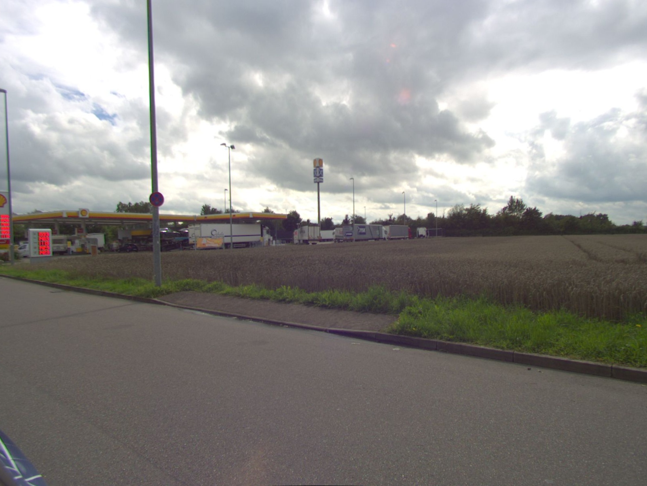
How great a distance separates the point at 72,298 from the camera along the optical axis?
12.3 meters

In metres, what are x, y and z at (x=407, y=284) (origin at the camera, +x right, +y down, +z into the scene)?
(1.66, 0.81, 8.00)

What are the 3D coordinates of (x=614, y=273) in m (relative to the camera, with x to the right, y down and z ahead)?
(5.32, 0.54, 7.42)

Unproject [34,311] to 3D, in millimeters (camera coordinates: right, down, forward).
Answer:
(-6995, 1614, 9729)

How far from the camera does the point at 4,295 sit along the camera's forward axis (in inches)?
537

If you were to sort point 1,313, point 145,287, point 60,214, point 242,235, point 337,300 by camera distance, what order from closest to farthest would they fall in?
1. point 337,300
2. point 1,313
3. point 145,287
4. point 60,214
5. point 242,235

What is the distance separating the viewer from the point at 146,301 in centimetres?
1074

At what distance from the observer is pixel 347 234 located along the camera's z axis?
78951 millimetres

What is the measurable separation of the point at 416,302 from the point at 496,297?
1320 mm

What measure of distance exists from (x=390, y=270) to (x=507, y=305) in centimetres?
319

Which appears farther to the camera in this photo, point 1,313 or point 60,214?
point 60,214

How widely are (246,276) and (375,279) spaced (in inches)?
179

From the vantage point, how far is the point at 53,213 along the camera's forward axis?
52.9 meters

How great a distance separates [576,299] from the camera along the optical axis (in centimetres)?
640

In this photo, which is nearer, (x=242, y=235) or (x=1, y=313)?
(x=1, y=313)

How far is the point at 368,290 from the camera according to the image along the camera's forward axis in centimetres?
835

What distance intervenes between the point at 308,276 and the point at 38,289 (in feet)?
39.7

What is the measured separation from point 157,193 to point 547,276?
9.79 meters

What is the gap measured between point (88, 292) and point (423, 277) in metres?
11.1

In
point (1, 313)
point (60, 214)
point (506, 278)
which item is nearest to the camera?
point (506, 278)

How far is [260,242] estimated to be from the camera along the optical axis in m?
69.3

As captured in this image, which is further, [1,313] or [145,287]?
[145,287]

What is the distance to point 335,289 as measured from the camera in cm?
922
